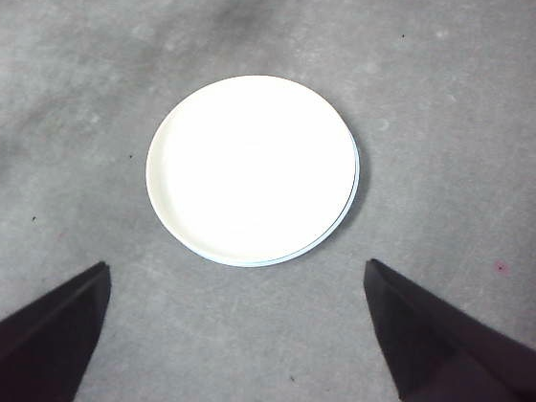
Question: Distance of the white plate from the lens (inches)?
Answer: 17.7

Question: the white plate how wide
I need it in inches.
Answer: 7.9

